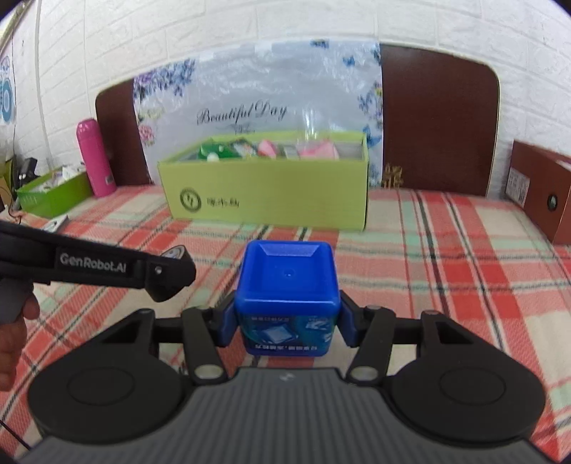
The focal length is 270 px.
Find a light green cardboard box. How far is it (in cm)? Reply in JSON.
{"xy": [324, 193], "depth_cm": 29.4}
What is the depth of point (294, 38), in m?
0.359
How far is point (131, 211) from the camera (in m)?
0.420
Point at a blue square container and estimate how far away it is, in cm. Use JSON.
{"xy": [286, 298], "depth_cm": 11.2}
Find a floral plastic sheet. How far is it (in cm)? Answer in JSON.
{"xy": [308, 87], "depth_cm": 37.9}
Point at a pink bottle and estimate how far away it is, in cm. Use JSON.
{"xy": [88, 132], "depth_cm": 45.5}
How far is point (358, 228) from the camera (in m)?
0.310
